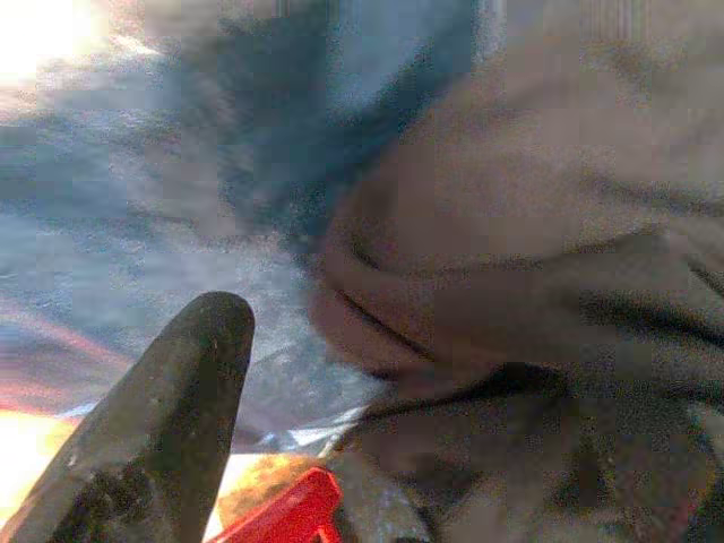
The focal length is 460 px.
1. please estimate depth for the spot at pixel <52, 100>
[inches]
4.1
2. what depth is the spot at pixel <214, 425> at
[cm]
7.3
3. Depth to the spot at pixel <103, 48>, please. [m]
0.099
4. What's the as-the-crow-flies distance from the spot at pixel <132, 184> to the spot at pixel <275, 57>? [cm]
5.8
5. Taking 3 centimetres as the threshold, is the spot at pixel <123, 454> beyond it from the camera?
yes
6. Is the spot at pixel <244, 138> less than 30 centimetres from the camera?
yes
